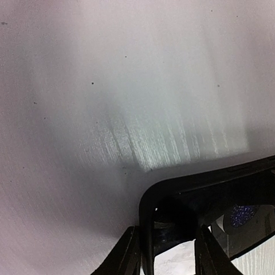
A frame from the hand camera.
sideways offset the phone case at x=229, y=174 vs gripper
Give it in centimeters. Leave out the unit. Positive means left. -3.5
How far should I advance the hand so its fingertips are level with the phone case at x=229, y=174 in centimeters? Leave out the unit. 2.4
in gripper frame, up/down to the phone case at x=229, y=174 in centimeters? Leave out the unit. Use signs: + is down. -2.2
